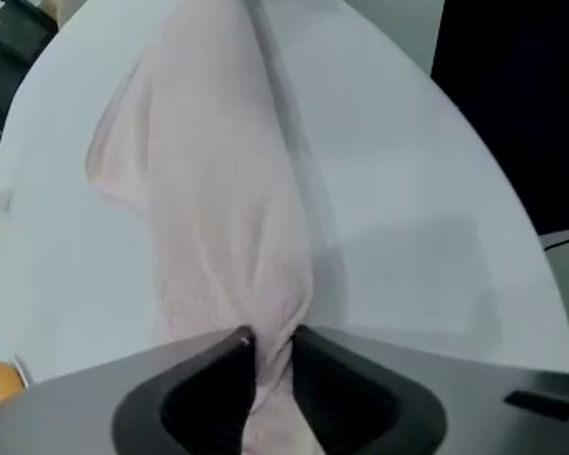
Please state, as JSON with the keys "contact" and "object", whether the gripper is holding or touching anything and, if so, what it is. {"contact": true, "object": "cloth"}
Does the spot at pixel (62, 258) fall at a range of less than 9 cm from the camera? no
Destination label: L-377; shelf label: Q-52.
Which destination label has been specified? The specified destination label is L-377.
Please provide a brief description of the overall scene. A gripper with dark fingertips is pinching a pale pink cloth that lies along a white surface with a curved edge. A dark area is visible at the upper right, and part of a round orange object appears at the lower left edge.
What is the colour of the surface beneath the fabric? The surface is white.
What's the distance to the cloth at pixel (215, 149) from the camera position? Use a full sentence. Looking through the camera, the cloth at pixel (215, 149) is about 13.8 cm away.
